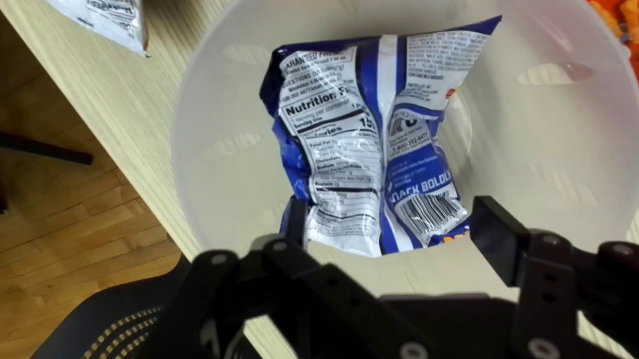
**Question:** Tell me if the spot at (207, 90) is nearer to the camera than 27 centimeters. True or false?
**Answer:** true

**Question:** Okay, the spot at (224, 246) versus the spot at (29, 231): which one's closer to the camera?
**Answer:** spot at (224, 246)

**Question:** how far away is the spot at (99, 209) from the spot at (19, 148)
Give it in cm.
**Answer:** 31

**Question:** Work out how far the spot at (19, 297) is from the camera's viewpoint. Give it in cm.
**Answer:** 160

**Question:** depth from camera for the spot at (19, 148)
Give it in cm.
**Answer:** 109

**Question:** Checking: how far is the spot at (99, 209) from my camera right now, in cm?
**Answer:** 129

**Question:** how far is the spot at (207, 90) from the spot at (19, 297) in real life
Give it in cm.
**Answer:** 199

